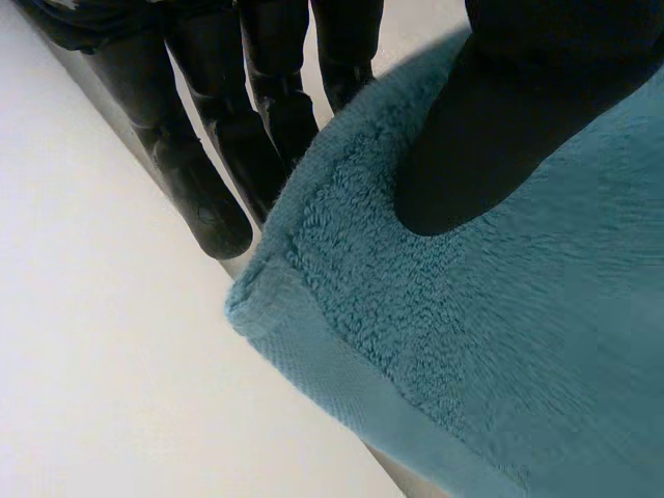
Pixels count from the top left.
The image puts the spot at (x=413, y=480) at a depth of 55 centimetres.
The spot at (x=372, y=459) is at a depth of 59 centimetres.
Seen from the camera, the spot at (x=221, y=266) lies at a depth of 66 centimetres.
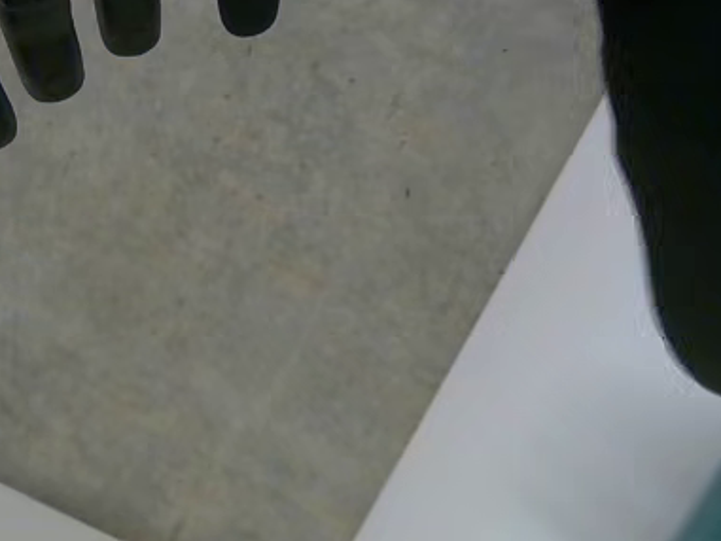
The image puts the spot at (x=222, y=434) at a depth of 59 centimetres.
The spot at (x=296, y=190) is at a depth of 58 centimetres.
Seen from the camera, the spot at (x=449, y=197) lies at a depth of 61 centimetres.
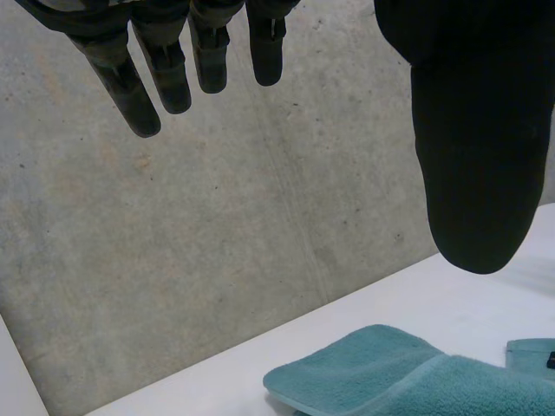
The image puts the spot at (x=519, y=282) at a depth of 59 centimetres.
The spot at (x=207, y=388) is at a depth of 59 centimetres.
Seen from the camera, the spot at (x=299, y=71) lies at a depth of 71 centimetres.
